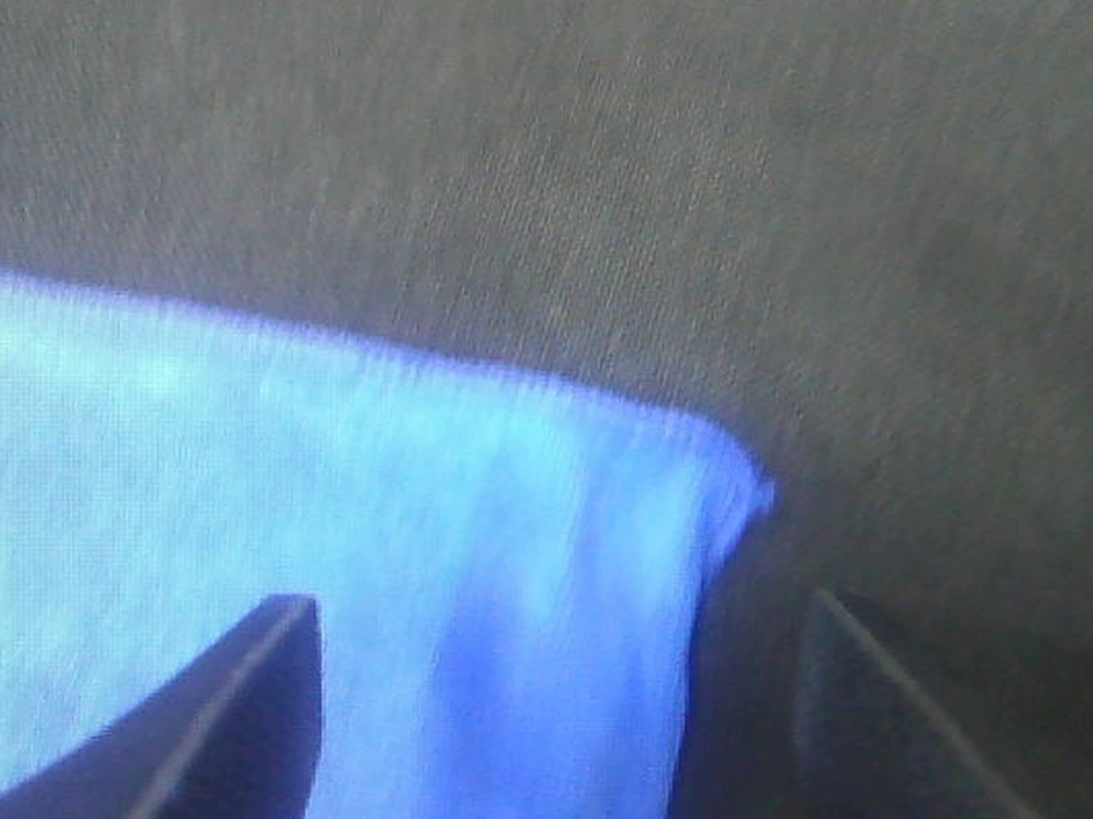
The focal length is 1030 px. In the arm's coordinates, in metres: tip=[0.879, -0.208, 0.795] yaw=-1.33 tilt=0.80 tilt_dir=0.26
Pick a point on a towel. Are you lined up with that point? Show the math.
Towel: pixel (128, 467)
Going straight down, the gripper lands at: (556, 709)
Offset right in the picture ≈ -0.069 m
Offset up in the picture ≈ 0.039 m
Picture right, in the arm's axes = (cos(yaw), sin(yaw)) = (cos(-1.33), sin(-1.33)) = (0.238, -0.971)
Picture up, in the arm's axes = (-sin(yaw), cos(yaw)) = (0.971, 0.238)
Move = offset right × picture right + offset up × picture up = -0.069 × (0.238, -0.971) + 0.039 × (0.971, 0.238) = (0.021, 0.076) m
Target = tip + move = (0.879, -0.208) + (0.021, 0.076) = (0.900, -0.132) m
Distance to move = √(0.021² + 0.076²) = 0.079 m
Lined up (within 0.02 m)? 0.079 ≥ 0.02, so no
